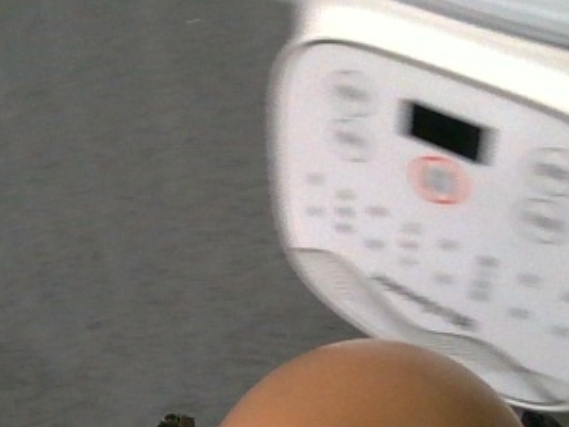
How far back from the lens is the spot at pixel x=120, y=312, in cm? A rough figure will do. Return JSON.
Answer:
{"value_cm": 38}
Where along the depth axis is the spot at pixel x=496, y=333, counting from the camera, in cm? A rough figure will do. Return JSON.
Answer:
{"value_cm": 26}
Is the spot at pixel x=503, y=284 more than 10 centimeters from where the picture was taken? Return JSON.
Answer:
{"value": true}
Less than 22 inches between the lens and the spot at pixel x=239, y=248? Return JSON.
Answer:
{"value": true}
